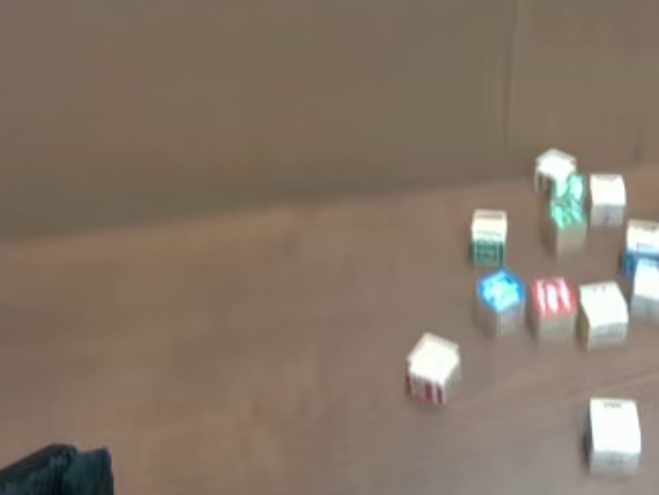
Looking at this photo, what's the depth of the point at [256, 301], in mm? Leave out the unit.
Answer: 597
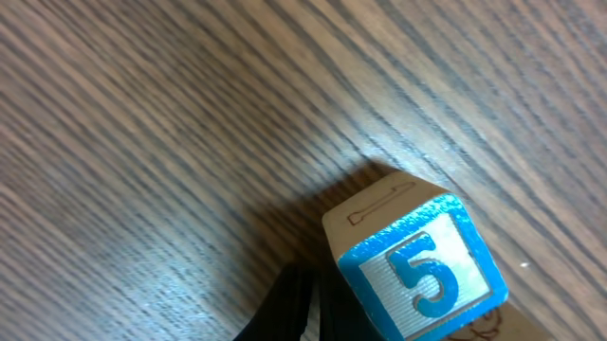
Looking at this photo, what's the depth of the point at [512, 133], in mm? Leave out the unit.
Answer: 93
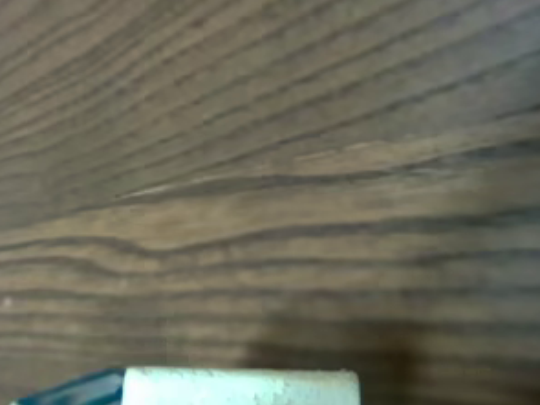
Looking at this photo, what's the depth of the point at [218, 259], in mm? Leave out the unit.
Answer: 129
